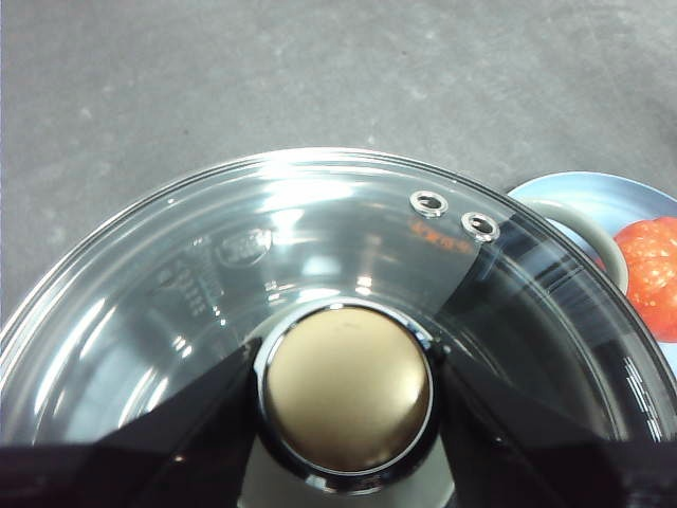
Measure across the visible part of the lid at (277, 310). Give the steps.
Physical size ≈ 22.9 cm
Edge pixels: (20, 310), (629, 310)
Size in the image = 629 - 20 = 609 px
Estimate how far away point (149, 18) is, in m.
0.486
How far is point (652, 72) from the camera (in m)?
0.495
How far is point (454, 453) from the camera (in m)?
0.106
